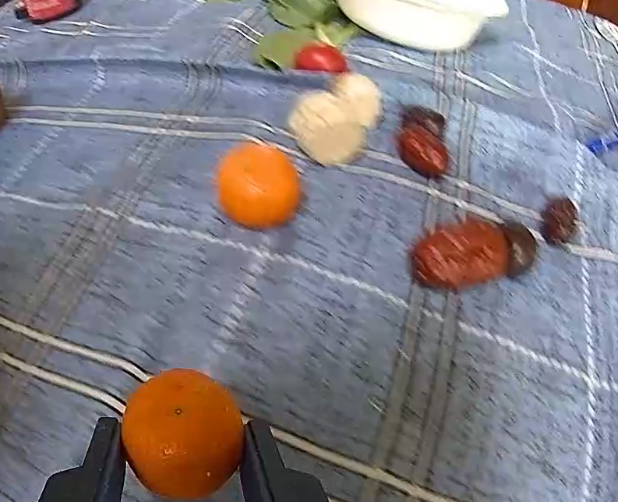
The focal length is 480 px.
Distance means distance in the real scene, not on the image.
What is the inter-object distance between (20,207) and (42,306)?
7.2 centimetres

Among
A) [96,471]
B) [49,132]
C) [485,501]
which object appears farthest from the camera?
[49,132]

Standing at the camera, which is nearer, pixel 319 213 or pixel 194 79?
pixel 319 213

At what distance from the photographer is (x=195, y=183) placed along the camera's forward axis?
8.93 inches

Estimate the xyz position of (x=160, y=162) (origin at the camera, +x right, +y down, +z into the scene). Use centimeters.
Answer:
(-7.6, -4.8, 24.0)

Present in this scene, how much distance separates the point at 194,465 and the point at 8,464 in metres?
0.094

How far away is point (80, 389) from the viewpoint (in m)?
0.156

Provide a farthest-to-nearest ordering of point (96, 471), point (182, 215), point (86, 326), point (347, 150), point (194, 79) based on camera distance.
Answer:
point (194, 79) → point (347, 150) → point (182, 215) → point (86, 326) → point (96, 471)

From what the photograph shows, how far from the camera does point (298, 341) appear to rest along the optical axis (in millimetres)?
177

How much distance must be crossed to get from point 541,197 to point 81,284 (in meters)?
0.238

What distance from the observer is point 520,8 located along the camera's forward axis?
42.9 centimetres

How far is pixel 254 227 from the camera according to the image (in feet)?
0.694

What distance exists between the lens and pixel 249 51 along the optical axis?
12.57 inches

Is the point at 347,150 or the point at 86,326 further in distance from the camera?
the point at 347,150

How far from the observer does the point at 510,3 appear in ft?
1.428

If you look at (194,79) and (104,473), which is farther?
(194,79)

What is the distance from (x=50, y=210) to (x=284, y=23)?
0.243 meters

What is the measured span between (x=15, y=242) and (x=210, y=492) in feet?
0.556

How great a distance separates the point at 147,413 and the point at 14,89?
0.319m

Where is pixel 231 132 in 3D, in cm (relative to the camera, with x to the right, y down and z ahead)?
(-4.1, -6.6, 25.8)

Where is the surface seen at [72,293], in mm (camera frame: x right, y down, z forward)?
(-99, 17, 183)

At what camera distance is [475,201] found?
0.236m

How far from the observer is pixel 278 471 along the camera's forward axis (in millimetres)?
89
